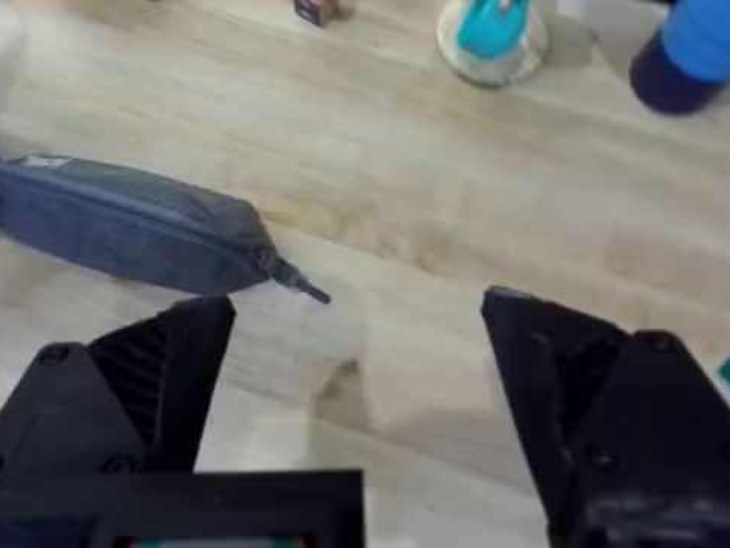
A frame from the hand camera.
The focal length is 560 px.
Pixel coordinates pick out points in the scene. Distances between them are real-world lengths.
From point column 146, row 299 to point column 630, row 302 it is 391 mm.
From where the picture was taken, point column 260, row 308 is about 449 mm away.
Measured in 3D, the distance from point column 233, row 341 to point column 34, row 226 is 172 mm.
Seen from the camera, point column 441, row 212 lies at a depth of 470 mm.
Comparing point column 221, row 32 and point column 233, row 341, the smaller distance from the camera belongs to point column 233, row 341.
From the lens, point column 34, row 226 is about 413 mm away.
